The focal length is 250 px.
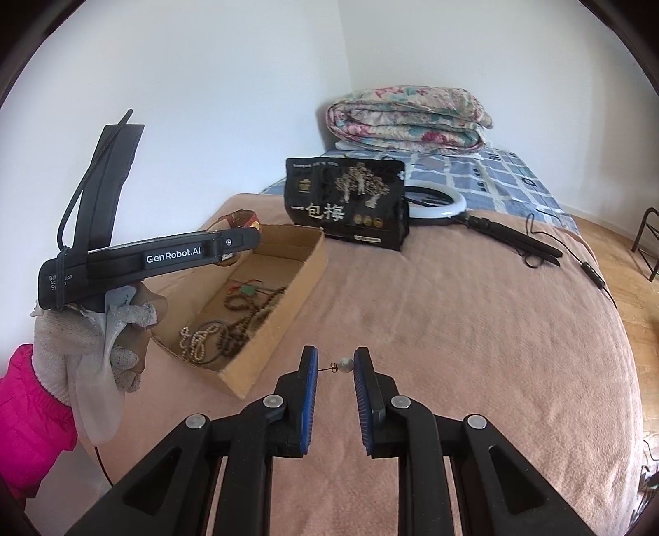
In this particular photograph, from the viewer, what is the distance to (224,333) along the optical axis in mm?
319

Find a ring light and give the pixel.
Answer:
(437, 202)

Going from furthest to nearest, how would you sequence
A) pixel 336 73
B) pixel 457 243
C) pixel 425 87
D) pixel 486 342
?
pixel 336 73, pixel 425 87, pixel 457 243, pixel 486 342

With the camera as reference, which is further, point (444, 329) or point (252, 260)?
point (252, 260)

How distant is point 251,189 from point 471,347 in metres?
0.780

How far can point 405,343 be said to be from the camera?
28.5 centimetres

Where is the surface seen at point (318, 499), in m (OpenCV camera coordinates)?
(-0.011, 0.192, 0.169)

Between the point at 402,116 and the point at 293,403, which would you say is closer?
the point at 293,403

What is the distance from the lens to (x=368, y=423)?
70 mm

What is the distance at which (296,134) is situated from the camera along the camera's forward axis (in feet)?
2.984

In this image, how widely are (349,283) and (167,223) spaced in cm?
48.3

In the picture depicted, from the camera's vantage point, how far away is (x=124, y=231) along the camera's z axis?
1.370 feet

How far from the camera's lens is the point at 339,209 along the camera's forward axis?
0.439 meters

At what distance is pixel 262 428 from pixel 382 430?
0.115 ft

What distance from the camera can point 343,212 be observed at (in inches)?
17.20

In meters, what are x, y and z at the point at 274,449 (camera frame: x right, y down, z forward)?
(-0.016, 0.046, 0.060)

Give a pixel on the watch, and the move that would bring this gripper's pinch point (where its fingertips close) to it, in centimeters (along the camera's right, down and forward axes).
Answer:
(243, 219), offset (-8.3, -10.0, 9.3)

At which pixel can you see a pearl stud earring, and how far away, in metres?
(345,364), 0.123 metres

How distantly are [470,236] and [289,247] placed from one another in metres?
0.343

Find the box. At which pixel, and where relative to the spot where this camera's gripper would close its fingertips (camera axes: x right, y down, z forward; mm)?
(284,326), offset (-58, 13, 182)

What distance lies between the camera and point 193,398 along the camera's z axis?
26.0cm
